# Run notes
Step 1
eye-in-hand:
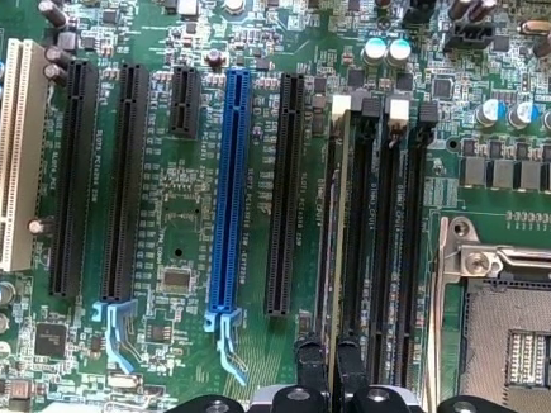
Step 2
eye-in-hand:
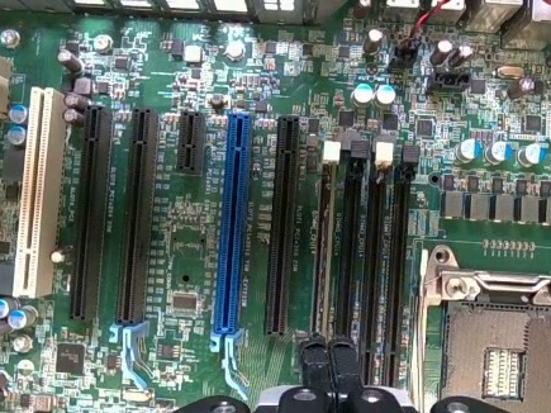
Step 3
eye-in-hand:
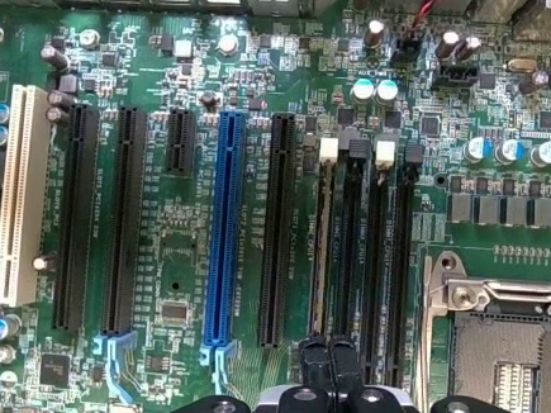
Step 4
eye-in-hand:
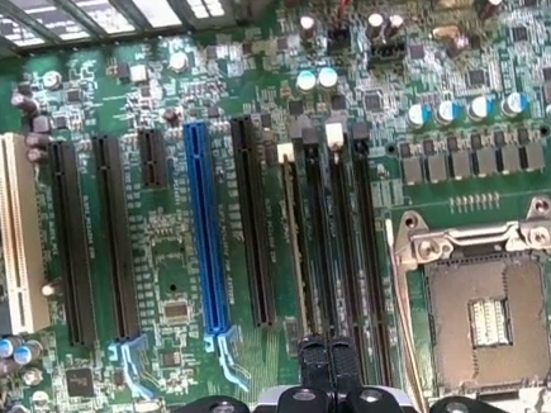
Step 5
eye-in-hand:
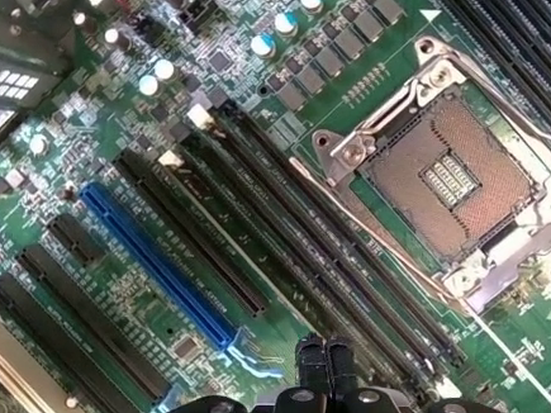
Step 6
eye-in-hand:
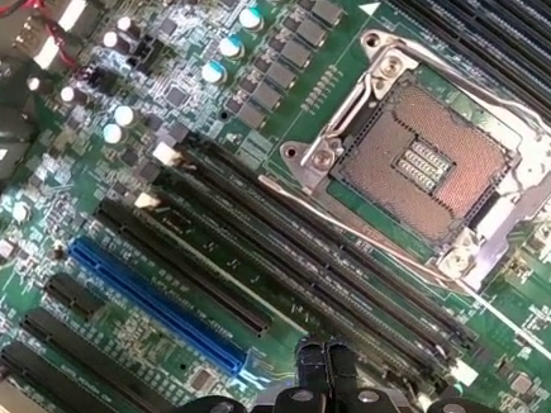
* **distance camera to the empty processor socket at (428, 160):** 21 cm.
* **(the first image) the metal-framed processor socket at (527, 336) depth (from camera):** 18 cm.
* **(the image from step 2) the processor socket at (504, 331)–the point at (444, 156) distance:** 8 cm.
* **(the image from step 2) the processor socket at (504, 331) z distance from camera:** 20 cm.
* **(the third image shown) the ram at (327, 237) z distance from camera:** 19 cm.
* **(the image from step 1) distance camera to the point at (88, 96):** 19 cm.
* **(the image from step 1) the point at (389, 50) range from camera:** 19 cm.
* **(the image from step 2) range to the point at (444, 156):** 21 cm.
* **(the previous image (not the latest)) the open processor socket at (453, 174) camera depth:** 21 cm.
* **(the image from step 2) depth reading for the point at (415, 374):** 20 cm.
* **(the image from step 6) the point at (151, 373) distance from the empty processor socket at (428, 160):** 16 cm.
